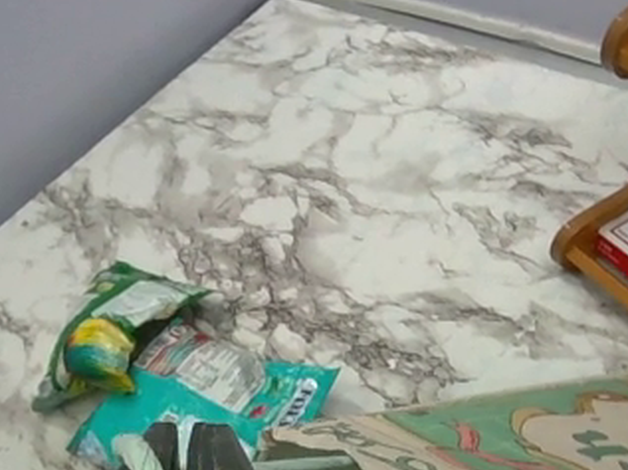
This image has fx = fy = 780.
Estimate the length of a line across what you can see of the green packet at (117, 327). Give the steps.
Actual size ~ 12.9 cm
Opposite edges: (59, 405), (157, 276)
Size in the image = sqrt((157 - 59)**2 + (405 - 276)**2) = 162 px
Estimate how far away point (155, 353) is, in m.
0.573
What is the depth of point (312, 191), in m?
0.677
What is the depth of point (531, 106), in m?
0.642
